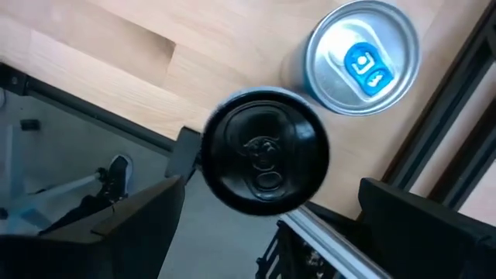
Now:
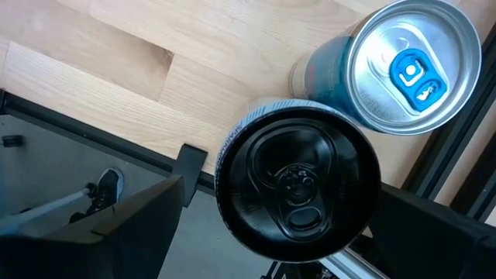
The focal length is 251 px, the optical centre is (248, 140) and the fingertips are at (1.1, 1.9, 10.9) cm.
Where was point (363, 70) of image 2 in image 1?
[322, 61]
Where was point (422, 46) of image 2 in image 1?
[372, 40]
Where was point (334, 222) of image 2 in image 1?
[292, 186]
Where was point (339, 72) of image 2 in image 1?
[302, 62]
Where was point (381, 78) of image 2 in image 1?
[338, 67]
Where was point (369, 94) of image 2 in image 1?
[327, 81]
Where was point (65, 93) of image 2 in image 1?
[79, 78]
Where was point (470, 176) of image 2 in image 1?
[449, 167]
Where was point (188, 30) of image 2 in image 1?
[189, 22]
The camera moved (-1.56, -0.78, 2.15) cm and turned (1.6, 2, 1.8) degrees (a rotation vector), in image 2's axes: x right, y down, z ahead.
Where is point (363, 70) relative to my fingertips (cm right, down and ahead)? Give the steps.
In image 1: (322, 61)
Lens distortion: small
Corrected for the turn = (322, 61) rotated by (-1.6, -2, -1.8) degrees = (310, 67)
Shift in x = 310 - 363 = -53 px
Pixels from centre = 310 - 248 = 62 px
Depth = (focal length * move right - pixels from centre * move ahead) / shift = (251 * (-1.56) - 62 * 2.15) / (-53) = (-391.56 - 133.3) / (-53) = -524.86 / (-53) = 9.9 cm
Right of the camera = (x - centre x) * depth / focal length = (363 - 248) * 9.9 / 251 = 4.5 cm
Down from the camera = (y - centre y) * depth / focal length = (70 - 140) * 9.9 / 251 = -2.8 cm
Offset = (right, down, depth) - fingertips = (4.5, -2.8, 9.9) - (1.1, 1.9, 10.9) = (3.4, -4.7, -1.0) cm
If I closed now, would that point be between the fingertips? no
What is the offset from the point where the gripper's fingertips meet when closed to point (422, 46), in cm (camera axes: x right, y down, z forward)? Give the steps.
In image 1: (372, 40)
Lens distortion: small
Corrected for the turn = (372, 40) rotated by (-1.6, -2, -1.8) degrees = (357, 46)
Shift in x = 357 - 422 = -65 px
Pixels from centre = 357 - 248 = 109 px
Depth = (focal length * move right - pixels from centre * move ahead) / shift = (251 * (-1.56) - 109 * 2.15) / (-65) = (-391.56 - 234.35) / (-65) = -625.91 / (-65) = 9.6 cm
Right of the camera = (x - centre x) * depth / focal length = (422 - 248) * 9.6 / 251 = 6.7 cm
Down from the camera = (y - centre y) * depth / focal length = (46 - 140) * 9.6 / 251 = -3.6 cm
Offset = (right, down, depth) - fingertips = (6.7, -3.6, 9.6) - (1.1, 1.9, 10.9) = (5.6, -5.5, -1.3) cm
If I closed now, would that point be between the fingertips? no
